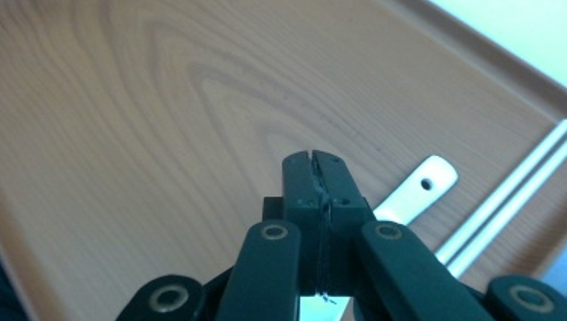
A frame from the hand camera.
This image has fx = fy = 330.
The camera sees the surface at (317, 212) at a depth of 78mm.
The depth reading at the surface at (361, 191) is 166mm.
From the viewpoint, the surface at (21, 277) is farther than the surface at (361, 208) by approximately 91mm.
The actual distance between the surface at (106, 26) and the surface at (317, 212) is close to 221mm.
